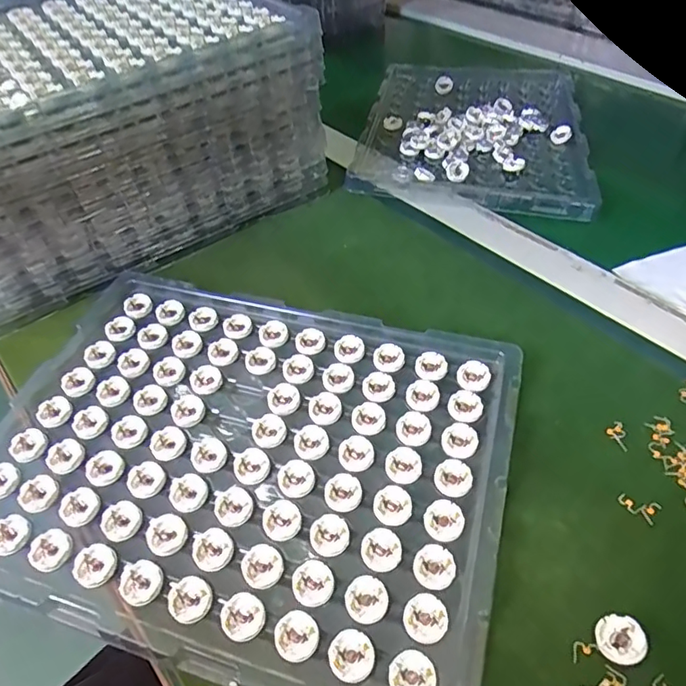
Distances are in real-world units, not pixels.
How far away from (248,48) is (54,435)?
330 mm

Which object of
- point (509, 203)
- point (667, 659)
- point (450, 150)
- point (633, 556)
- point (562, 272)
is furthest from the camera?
point (450, 150)

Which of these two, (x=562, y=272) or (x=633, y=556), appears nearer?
(x=633, y=556)

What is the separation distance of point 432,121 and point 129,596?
1.919 ft

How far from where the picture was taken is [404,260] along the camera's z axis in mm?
467

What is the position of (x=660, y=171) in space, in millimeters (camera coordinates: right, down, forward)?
(546, -295, 906)

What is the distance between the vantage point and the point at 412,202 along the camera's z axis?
0.536 meters

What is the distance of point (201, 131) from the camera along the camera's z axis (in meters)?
0.435

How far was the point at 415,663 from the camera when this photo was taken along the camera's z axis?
0.266 meters

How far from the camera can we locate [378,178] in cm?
55.8

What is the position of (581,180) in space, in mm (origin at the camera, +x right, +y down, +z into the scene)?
(254, -173, 561)

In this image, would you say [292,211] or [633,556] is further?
[292,211]

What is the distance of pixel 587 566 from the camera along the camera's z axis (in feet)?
0.988

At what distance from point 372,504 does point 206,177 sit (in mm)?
319

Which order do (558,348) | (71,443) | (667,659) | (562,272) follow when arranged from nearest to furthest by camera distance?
(667,659) < (71,443) < (558,348) < (562,272)

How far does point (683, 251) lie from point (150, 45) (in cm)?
50.7

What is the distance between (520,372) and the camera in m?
0.378

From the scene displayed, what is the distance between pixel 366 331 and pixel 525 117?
1.344 feet

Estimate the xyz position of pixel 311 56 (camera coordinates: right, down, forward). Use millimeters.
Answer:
(-27, -243, 447)

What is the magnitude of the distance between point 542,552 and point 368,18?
0.911 m

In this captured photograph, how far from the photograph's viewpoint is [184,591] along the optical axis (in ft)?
0.972

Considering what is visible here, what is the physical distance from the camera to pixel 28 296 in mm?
445
